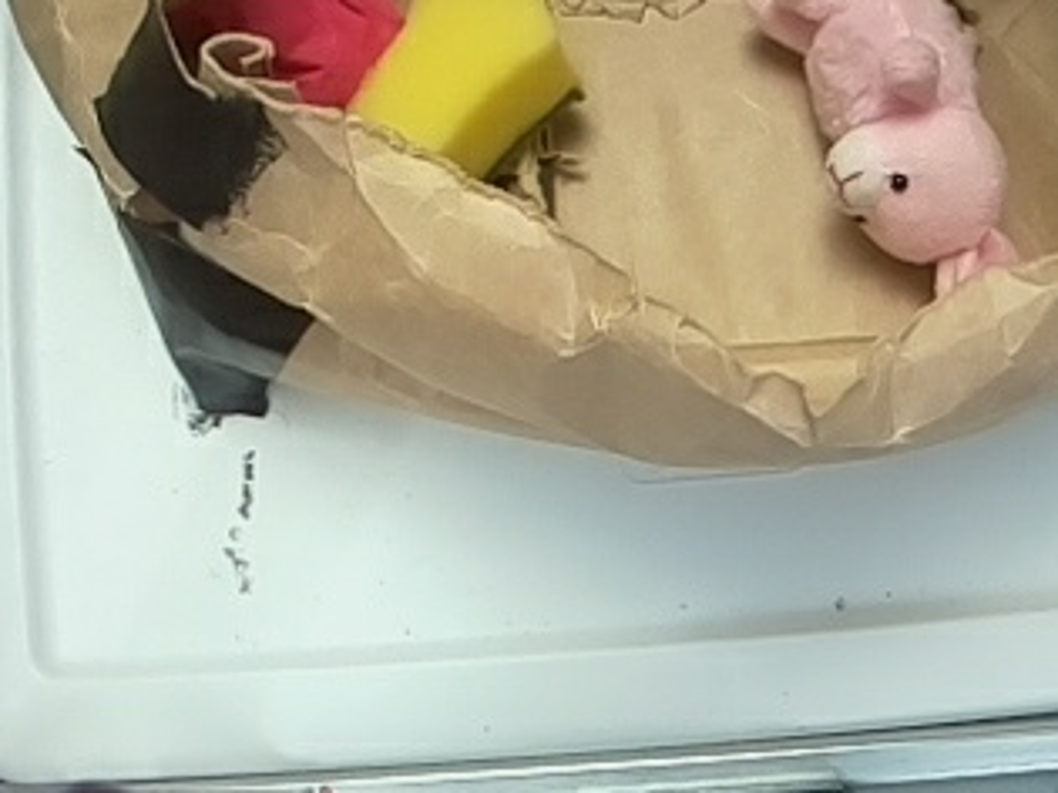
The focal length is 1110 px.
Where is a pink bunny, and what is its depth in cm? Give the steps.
Pixel: (888, 62)
Edges: (834, 143), (975, 79)
Span in the image = √((975 - 834)² + (143 - 79)²) = 155 px
True span ≈ 3.4 cm
Depth = focal length · true span / span in the image = 1110 · 3.4 / 155 = 24.3 cm
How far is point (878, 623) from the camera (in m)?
0.279
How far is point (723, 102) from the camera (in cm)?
28.7
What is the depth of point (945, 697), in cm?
27.7
